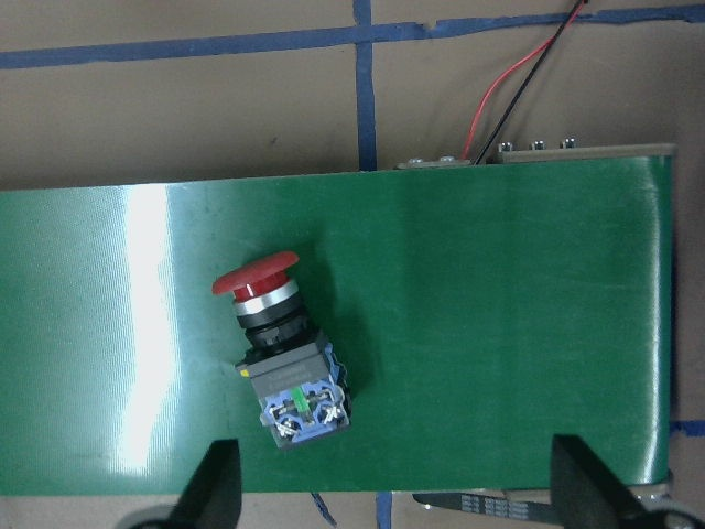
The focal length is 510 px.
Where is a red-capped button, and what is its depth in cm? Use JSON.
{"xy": [262, 276], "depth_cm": 21.9}
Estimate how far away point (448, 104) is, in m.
0.291
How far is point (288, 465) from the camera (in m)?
0.245
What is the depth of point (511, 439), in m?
0.240
